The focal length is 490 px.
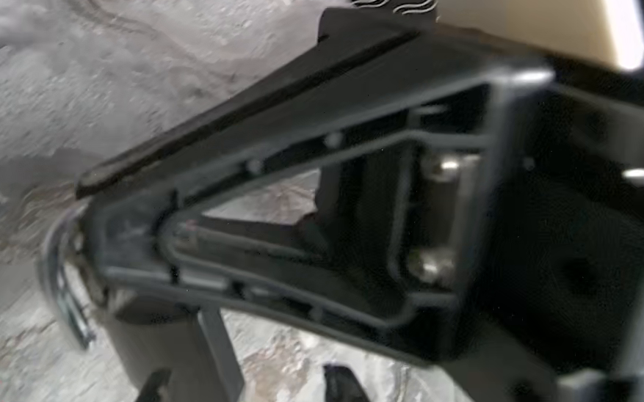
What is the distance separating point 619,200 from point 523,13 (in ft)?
0.14

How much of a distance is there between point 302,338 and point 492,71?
0.22m

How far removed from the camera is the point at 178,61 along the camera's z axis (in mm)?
300

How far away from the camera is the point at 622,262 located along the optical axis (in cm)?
9.4

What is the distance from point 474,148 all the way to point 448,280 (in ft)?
0.09

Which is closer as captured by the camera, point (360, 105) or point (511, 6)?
point (360, 105)

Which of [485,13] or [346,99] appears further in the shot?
[485,13]

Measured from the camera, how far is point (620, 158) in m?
0.09

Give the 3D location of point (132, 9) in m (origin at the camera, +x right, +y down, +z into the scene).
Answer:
(-0.122, -0.115, 0.290)

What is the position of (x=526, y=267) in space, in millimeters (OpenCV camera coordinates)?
(39, 11, 107)

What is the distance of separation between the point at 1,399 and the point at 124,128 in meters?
0.13

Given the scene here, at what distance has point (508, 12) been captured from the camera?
0.11 m

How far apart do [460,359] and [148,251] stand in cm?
7.0

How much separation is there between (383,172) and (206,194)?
0.04 m

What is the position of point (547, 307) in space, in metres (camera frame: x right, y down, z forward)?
(0.042, 0.018, 0.105)

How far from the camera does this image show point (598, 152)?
97 mm

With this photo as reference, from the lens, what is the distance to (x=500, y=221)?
10.8cm

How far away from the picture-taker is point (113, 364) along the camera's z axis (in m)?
0.20

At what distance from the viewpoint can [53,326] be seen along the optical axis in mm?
188

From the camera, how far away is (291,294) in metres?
0.10
